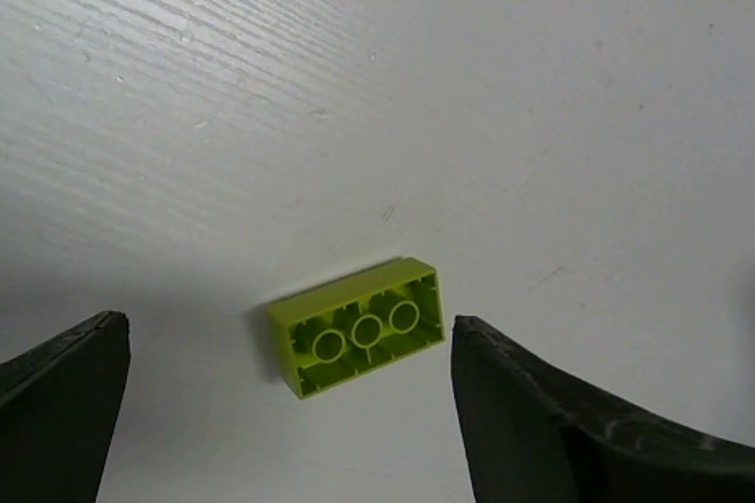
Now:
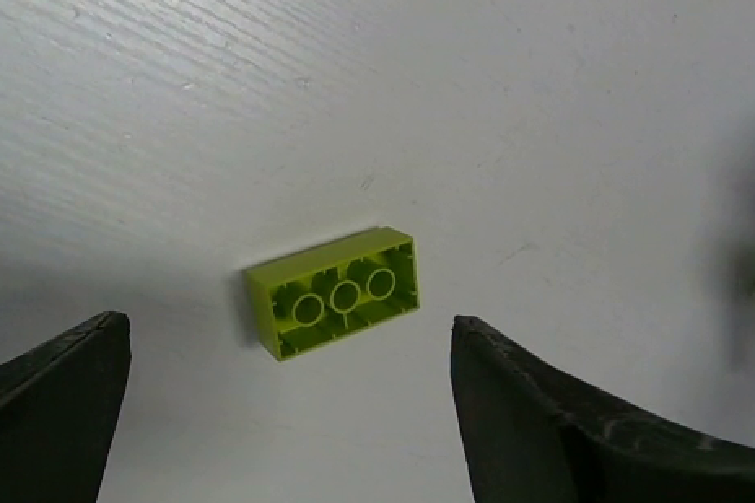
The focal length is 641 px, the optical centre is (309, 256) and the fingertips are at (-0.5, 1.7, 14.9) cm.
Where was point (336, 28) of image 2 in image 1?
[351, 59]
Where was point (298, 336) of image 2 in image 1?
[319, 372]
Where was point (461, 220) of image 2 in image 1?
[487, 247]
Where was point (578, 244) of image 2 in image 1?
[613, 266]
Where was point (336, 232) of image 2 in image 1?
[358, 264]
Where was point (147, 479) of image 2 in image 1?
out of view
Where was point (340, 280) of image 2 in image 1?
[362, 315]
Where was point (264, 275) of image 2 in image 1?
[284, 311]
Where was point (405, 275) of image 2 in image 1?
[430, 307]
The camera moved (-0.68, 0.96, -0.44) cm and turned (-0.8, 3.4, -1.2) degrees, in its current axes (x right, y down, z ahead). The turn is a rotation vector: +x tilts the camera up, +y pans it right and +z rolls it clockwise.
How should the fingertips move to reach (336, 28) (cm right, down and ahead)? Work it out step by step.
Match in image 1: (351, 59)
Lens distortion: small
Without the rotation = (351, 59) rotated by (0.8, -3.4, 1.2) degrees = (317, 50)
Parallax in y = 50 − 28 = 22 px
Pixels from centre = 50 − 256 = -206 px
Depth = (focal length × move down − pixels from centre × move ahead) ÷ parallax = (641 × 0.96 − (-206) × (-0.44)) ÷ 22 = (615.36 − 90.64) ÷ 22 = 524.72 ÷ 22 = 23.9 cm
Right of the camera = (x − centre x) × depth ÷ focal length = (336 − 309) × 23.9 ÷ 641 = 1.0 cm
Down from the camera = (y − centre y) × depth ÷ focal length = (28 − 256) × 23.9 ÷ 641 = -8.5 cm
From the fingertips = (right, down, depth) − fingertips = (1.0, -8.5, 23.9) − (-0.5, 1.7, 14.9) = (1.5, -10.2, 9.0) cm
Is that point where the fingertips would close? no
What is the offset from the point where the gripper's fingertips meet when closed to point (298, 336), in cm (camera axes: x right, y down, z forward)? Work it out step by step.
Match in image 1: (319, 372)
Lens distortion: small
Without the rotation = (319, 372) rotated by (0.8, -3.4, 1.2) degrees = (279, 363)
Parallax in y = 363 − 336 = 27 px
Pixels from centre = 363 − 256 = 107 px
Depth = (focal length × move down − pixels from centre × move ahead) ÷ parallax = (641 × 0.96 − 107 × (-0.44)) ÷ 27 = (615.36 − (-47.08)) ÷ 27 = 662.44 ÷ 27 = 24.5 cm
Right of the camera = (x − centre x) × depth ÷ focal length = (298 − 309) × 24.5 ÷ 641 = -0.4 cm
Down from the camera = (y − centre y) × depth ÷ focal length = (336 − 256) × 24.5 ÷ 641 = 3.1 cm
From the fingertips = (right, down, depth) − fingertips = (-0.4, 3.1, 24.5) − (-0.5, 1.7, 14.9) = (0.1, 1.4, 9.6) cm
Is that point where the fingertips would close? no
